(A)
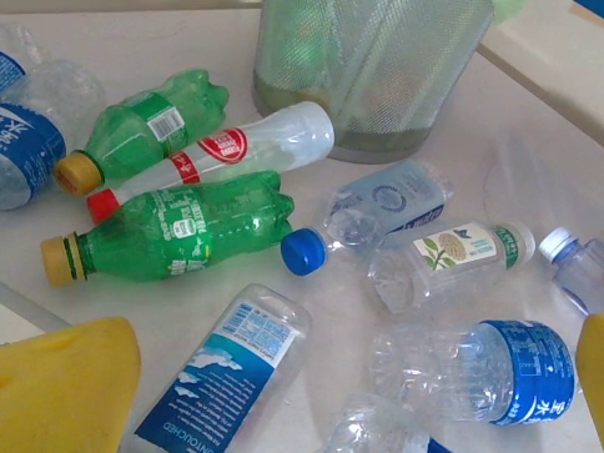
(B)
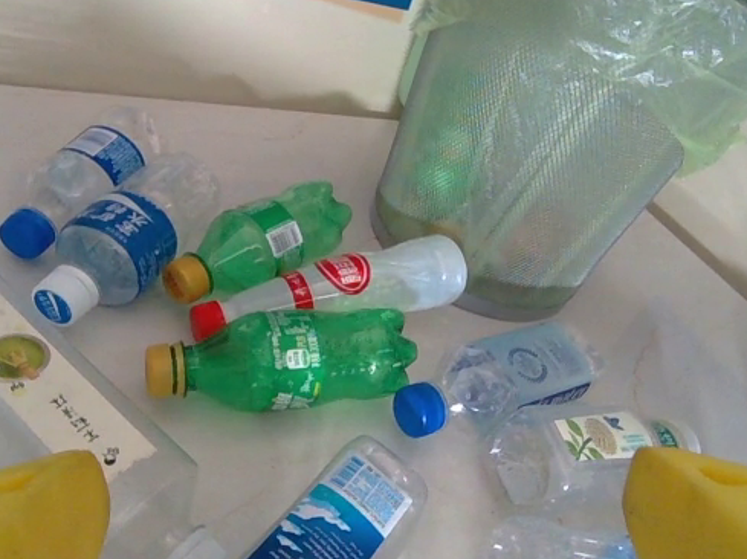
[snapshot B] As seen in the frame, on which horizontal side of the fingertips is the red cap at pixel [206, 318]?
Left

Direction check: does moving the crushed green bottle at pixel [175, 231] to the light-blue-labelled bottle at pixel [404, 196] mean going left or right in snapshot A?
Right

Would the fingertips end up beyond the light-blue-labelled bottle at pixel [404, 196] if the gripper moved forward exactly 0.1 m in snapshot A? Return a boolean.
False

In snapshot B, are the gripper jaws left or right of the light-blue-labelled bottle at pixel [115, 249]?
Right

